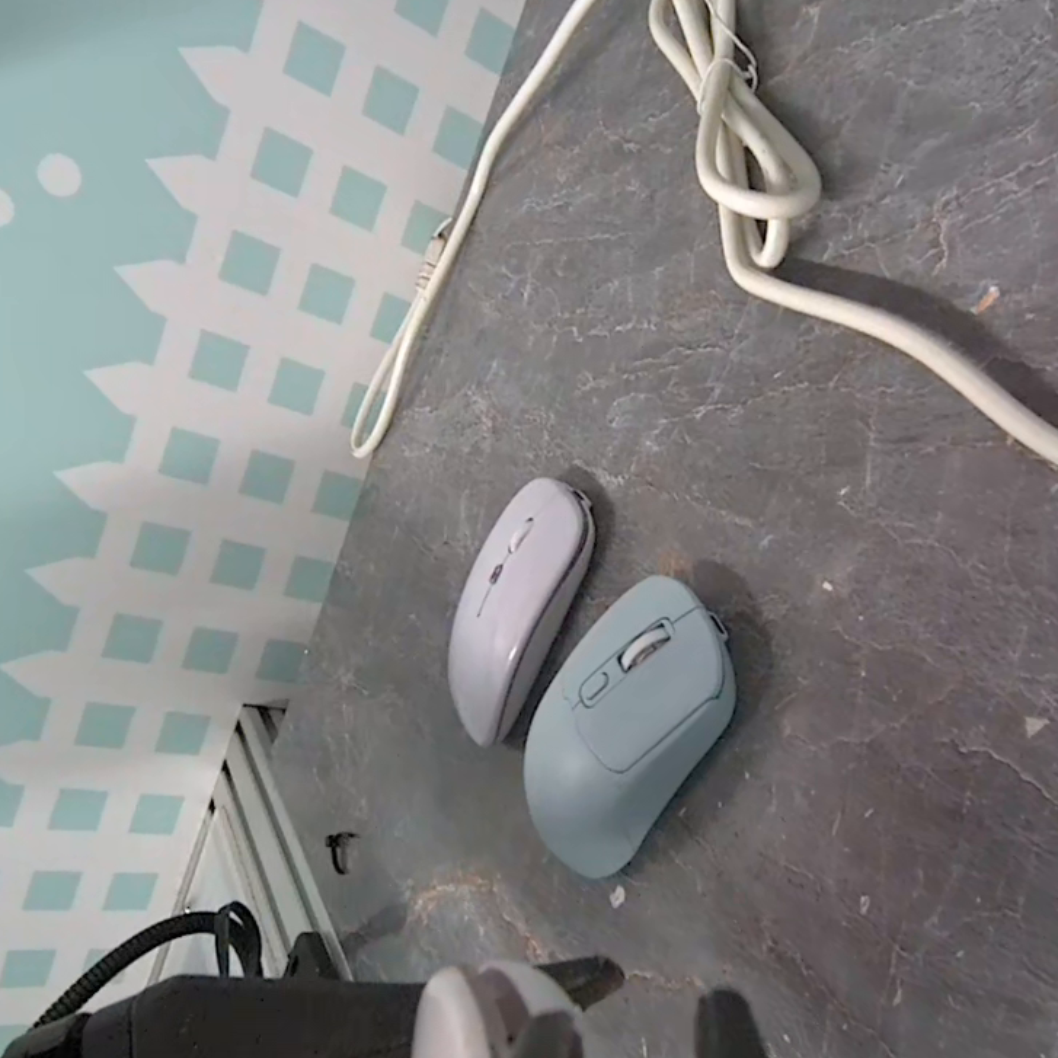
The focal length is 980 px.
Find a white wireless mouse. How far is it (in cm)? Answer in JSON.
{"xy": [540, 545], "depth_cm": 40.0}
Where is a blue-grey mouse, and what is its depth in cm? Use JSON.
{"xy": [638, 702], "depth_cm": 31.9}
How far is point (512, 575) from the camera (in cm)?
40.5
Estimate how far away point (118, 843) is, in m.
0.678
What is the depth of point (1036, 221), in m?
0.271
